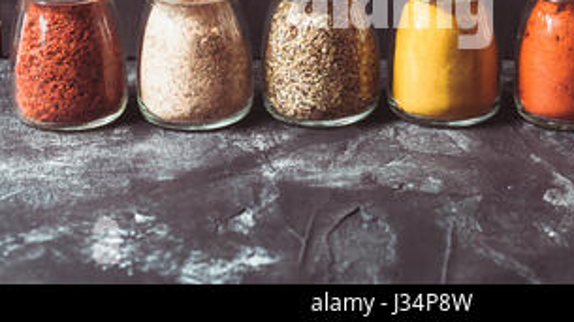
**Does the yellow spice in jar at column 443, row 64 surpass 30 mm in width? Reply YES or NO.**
YES

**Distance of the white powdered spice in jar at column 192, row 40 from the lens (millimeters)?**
908

